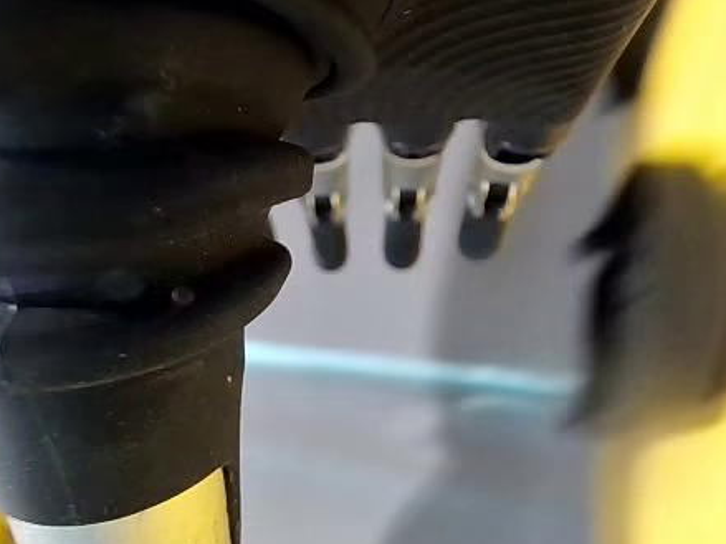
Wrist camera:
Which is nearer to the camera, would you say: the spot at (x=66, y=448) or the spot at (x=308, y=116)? spot at (x=66, y=448)
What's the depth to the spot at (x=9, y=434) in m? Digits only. 0.058
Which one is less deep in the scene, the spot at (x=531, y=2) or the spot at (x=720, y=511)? spot at (x=531, y=2)
